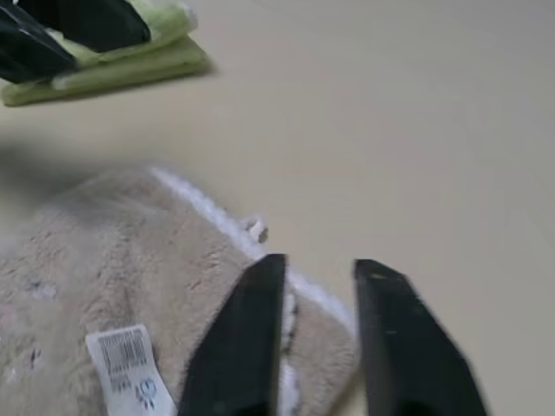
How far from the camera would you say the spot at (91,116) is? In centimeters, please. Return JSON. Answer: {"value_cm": 39.4}
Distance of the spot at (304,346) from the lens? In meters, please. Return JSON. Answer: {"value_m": 0.211}
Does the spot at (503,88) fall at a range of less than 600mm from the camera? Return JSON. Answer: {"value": true}
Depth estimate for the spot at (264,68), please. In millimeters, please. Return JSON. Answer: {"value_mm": 499}
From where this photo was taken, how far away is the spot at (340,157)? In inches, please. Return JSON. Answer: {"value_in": 14.3}
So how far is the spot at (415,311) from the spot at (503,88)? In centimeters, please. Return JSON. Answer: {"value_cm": 44.3}
